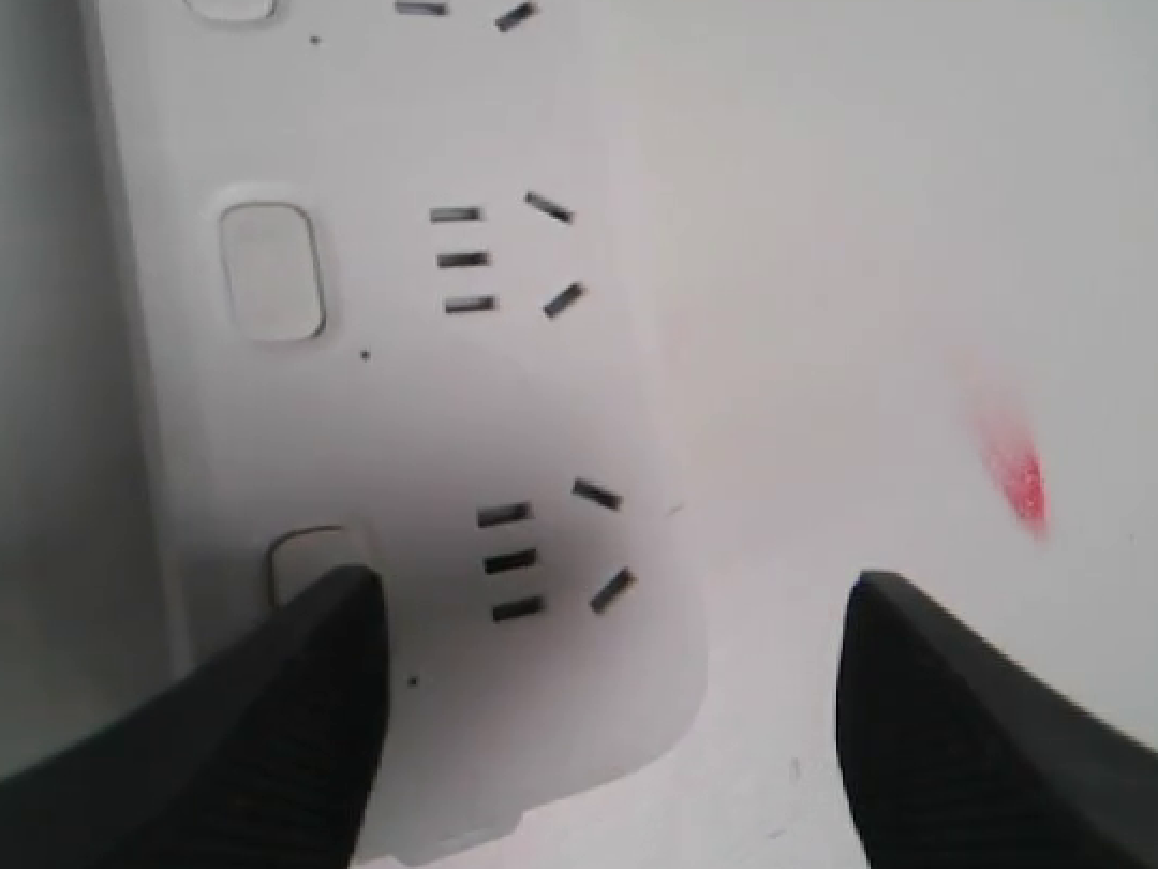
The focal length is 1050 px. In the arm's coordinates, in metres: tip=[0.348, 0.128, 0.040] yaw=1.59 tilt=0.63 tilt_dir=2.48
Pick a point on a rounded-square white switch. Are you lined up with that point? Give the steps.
Rounded-square white switch: at (269, 239)
Where the gripper would land if lowered straight down: (539, 674)
Gap right in the image ≈ -0.037 m
Gap up in the image ≈ 0.055 m
Image right, in the arm's axes = (cos(yaw), sin(yaw)) = (cos(1.59), sin(1.59)) = (-0.019, 1.000)
Image up, in the arm's axes = (-sin(yaw), cos(yaw)) = (-1.000, -0.019)
Move = gap right × image right + gap up × image up = -0.037 × (-0.019, 1.000) + 0.055 × (-1.000, -0.019) = (-0.054, -0.038) m
New position = tip + move = (0.348, 0.128) + (-0.054, -0.038) = (0.294, 0.090) m
Distance to move = √((-0.054)² + (-0.038)²) = 0.066 m
Lined up (within 0.02 m)? 0.066 ≥ 0.02, so no
